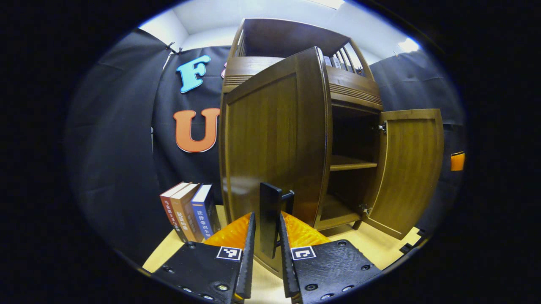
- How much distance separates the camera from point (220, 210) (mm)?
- Roughly 687 mm.
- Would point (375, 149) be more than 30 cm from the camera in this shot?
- yep
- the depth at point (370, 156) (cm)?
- Roughly 41.5 cm from the viewpoint.
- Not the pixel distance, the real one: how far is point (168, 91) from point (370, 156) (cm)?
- 118.5 cm or so.
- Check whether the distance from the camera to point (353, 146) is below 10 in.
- nope
